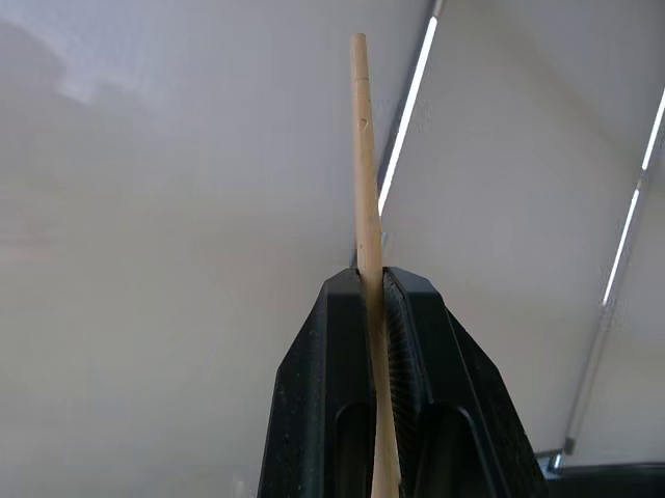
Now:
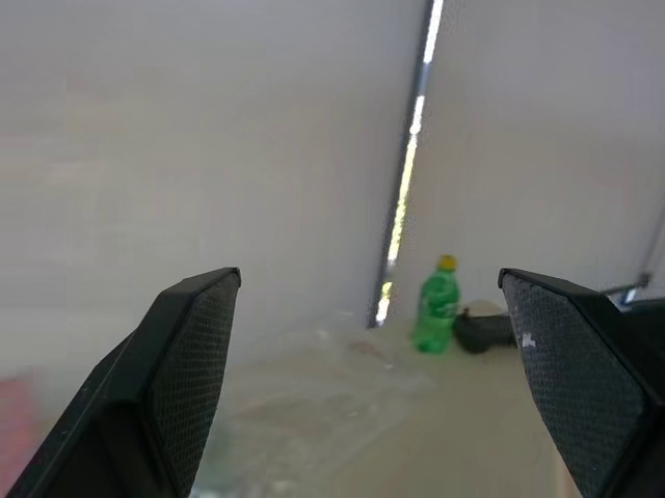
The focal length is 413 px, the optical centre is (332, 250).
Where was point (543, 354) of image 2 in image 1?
on the gripper
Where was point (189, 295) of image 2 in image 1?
on the gripper
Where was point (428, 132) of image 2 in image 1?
hidden
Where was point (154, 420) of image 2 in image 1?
on the gripper
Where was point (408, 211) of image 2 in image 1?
hidden
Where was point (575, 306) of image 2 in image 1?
on the gripper
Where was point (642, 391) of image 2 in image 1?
on the gripper
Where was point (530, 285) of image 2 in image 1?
on the gripper
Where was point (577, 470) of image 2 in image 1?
on the gripper
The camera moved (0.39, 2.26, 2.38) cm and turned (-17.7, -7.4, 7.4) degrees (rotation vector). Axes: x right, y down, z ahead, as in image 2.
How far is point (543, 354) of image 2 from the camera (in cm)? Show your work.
In image 1: it moves with the camera, so can't triangulate
Depth ≈ 8.4 cm
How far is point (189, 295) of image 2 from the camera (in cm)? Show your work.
In image 1: it moves with the camera, so can't triangulate
Depth ≈ 7.7 cm
